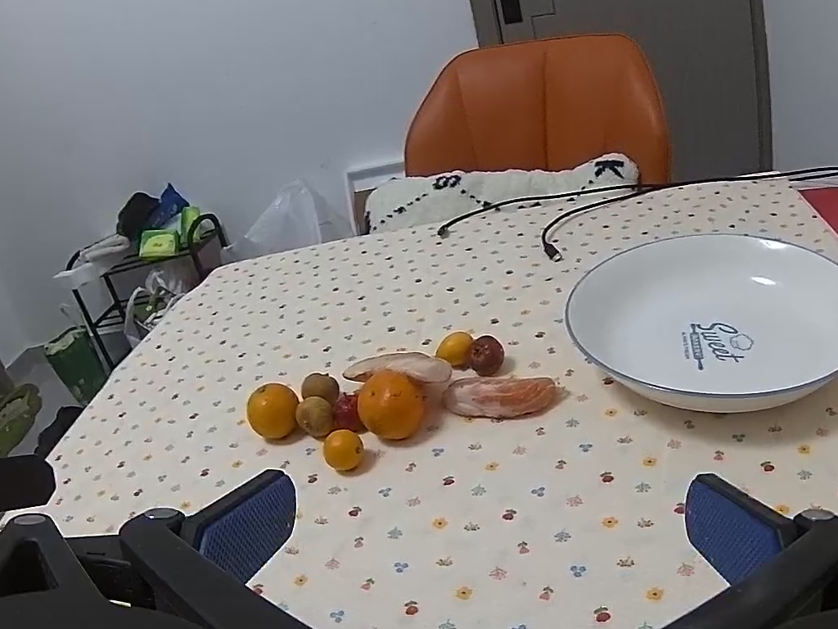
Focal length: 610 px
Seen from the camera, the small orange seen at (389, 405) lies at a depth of 37.0 cm.
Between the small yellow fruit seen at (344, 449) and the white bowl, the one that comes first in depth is the small yellow fruit.
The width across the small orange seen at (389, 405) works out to 4.2 cm.
